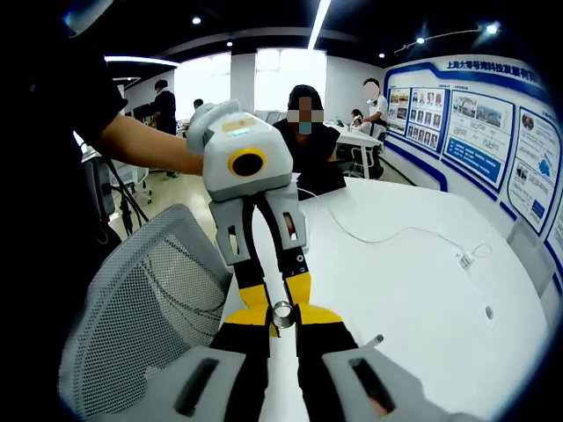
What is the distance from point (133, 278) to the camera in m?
0.18

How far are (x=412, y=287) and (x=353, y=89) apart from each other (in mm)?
4764

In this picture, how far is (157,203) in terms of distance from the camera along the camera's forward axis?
6.689ft

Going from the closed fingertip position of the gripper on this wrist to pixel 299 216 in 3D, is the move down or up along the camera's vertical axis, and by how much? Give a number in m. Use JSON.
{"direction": "up", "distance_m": 0.062}

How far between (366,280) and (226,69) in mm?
5131

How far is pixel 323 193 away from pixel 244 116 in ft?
1.70

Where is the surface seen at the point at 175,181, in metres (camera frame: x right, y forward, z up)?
(-1.800, 2.638, 0.588)

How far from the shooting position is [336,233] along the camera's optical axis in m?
0.44

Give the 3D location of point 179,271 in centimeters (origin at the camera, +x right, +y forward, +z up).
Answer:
(-16.6, 25.1, -8.5)

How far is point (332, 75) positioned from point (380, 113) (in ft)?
7.54

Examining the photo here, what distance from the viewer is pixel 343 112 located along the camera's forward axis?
12.578ft

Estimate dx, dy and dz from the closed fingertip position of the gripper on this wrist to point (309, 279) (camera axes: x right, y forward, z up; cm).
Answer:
(1.6, 2.0, 1.1)

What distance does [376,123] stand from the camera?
218.1cm

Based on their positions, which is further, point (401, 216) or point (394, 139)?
point (394, 139)

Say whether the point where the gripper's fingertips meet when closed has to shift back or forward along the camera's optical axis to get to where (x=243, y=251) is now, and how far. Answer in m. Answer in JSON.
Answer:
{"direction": "forward", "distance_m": 0.029}

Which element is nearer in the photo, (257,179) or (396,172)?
(257,179)

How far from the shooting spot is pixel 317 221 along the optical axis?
18.90 inches

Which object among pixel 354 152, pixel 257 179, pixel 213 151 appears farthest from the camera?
pixel 354 152

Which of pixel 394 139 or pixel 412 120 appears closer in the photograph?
pixel 412 120

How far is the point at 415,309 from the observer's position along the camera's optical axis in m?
0.25

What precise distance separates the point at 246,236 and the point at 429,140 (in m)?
3.40

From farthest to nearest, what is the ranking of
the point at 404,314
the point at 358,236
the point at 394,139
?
1. the point at 394,139
2. the point at 358,236
3. the point at 404,314

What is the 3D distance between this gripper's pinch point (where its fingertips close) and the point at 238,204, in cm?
9.7

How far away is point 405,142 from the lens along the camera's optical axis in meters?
2.91

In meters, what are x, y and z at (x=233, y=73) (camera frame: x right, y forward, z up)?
(-1.270, 3.444, 3.570)

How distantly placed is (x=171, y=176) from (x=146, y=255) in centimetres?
326.1

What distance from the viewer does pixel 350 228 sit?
18.18 inches
